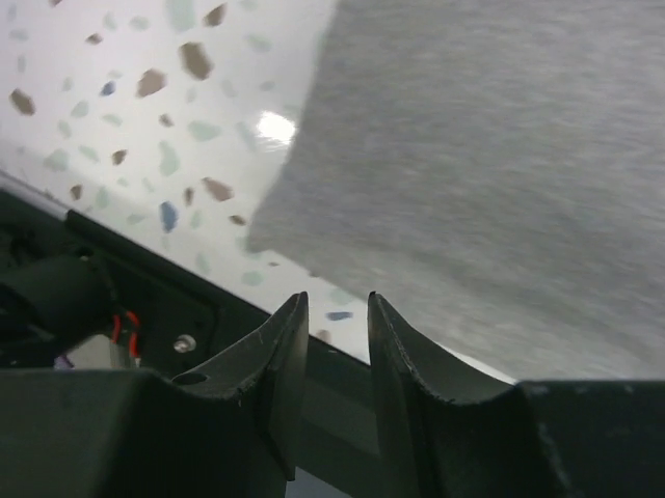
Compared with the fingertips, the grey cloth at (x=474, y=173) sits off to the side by 7cm to the right.
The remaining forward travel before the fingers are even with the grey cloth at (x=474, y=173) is 9cm.
